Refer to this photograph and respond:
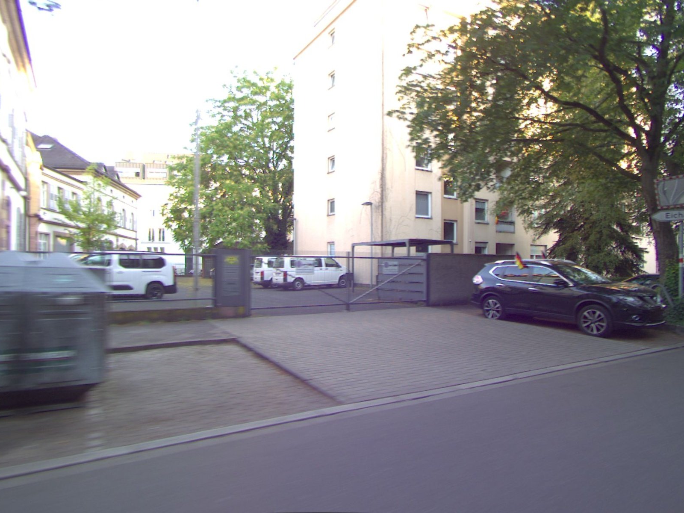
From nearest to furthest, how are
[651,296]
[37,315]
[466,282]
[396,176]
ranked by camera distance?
1. [37,315]
2. [651,296]
3. [466,282]
4. [396,176]

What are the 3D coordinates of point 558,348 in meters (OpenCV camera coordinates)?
(4.01, 1.64, 8.00)

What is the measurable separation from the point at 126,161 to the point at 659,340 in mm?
66577

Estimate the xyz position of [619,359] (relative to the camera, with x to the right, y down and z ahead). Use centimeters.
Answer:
(470, 168, 737)

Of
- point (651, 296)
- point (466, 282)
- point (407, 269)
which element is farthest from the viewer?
point (466, 282)

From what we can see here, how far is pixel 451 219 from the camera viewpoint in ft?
93.4

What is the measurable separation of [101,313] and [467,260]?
43.6 ft

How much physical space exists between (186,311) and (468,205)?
21.9 m

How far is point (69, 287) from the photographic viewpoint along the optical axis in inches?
170

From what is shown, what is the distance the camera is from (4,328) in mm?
3994

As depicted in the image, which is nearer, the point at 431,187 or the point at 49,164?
the point at 431,187

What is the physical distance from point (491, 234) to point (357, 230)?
391 inches

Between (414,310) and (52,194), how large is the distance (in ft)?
101

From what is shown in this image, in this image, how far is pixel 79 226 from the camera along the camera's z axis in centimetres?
2940

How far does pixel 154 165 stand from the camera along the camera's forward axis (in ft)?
203

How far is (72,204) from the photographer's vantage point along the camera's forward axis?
29.6 meters

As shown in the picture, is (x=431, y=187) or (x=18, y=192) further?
(x=431, y=187)

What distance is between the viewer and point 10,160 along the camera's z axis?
15876mm

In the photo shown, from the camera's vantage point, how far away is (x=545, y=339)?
884cm

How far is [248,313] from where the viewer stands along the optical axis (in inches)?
433

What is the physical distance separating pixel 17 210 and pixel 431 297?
1825 cm

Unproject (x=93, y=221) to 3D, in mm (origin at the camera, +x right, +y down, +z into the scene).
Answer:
(-18163, -2493, 29966)
